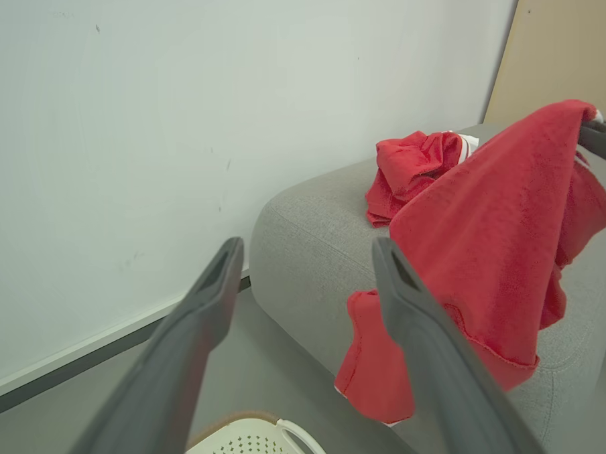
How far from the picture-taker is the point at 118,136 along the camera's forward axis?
0.513m

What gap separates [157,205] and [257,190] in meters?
0.223

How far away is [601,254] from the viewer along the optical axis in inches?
18.95

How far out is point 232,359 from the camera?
666 millimetres

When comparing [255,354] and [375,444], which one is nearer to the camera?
[375,444]

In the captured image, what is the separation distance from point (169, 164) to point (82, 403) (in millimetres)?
463

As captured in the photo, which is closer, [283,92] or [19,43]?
[19,43]

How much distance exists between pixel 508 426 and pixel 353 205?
505 mm

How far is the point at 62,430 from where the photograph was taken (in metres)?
0.519

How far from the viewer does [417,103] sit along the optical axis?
1030 mm

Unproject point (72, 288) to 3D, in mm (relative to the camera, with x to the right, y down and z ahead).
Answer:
(-400, 108, 552)

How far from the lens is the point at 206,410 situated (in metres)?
0.571

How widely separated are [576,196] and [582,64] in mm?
1135

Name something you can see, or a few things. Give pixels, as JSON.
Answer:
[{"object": "hanging garment", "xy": [493, 250]}]

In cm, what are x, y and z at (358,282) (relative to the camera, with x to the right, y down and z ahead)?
(7.9, 7.8, 45.6)

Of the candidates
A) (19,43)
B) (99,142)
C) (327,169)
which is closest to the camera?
(19,43)

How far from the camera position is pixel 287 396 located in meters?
0.607

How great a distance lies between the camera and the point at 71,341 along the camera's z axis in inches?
22.92
